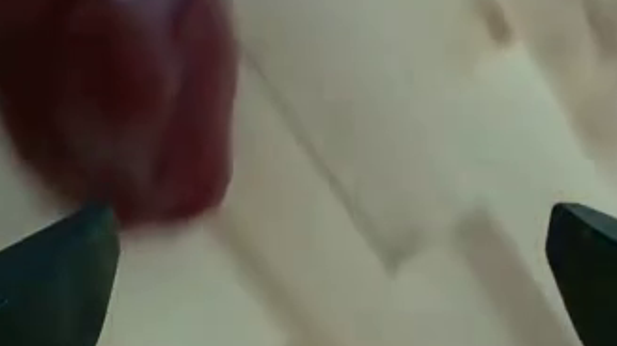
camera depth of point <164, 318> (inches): 9
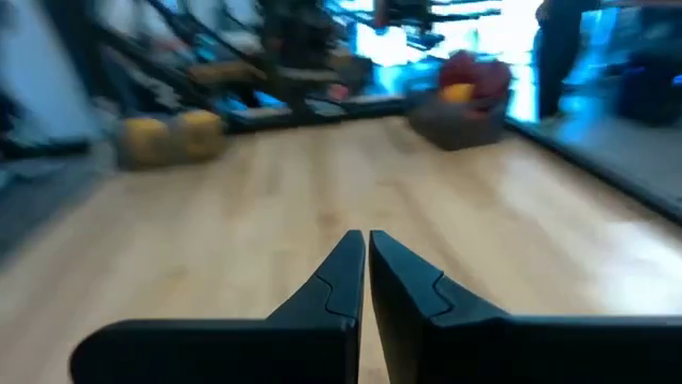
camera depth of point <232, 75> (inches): 28
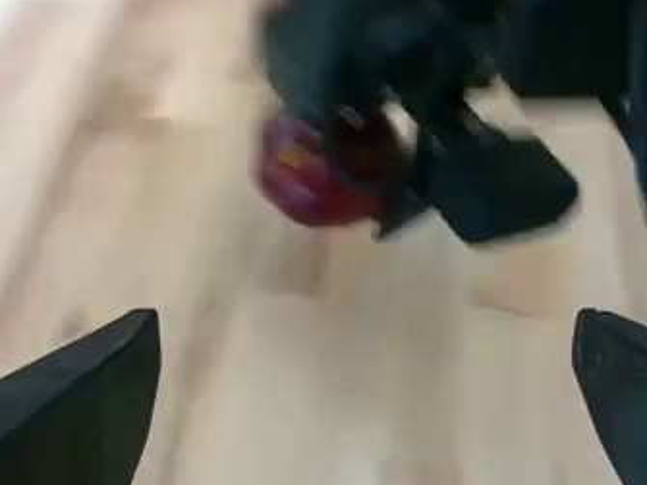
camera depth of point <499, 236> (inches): 10
